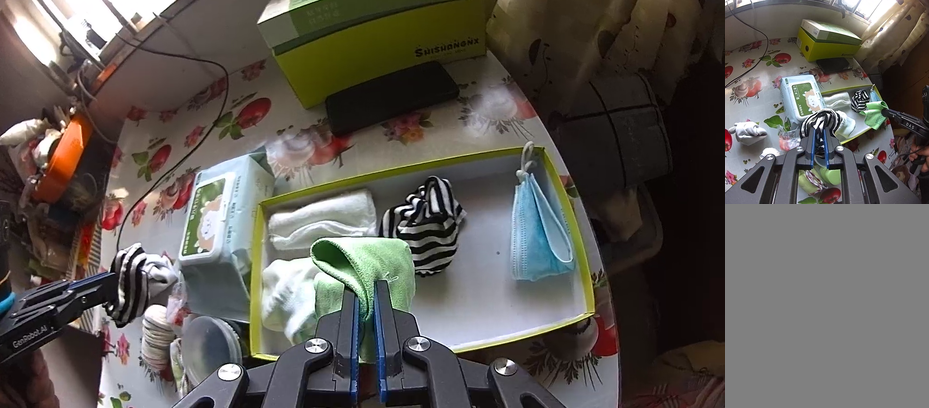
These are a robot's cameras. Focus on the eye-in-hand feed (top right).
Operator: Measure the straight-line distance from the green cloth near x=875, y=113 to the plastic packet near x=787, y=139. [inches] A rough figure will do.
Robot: 9in.
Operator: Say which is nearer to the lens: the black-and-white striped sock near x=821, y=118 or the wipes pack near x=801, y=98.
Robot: The black-and-white striped sock.
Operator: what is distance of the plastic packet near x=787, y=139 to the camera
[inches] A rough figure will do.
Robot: 7in.
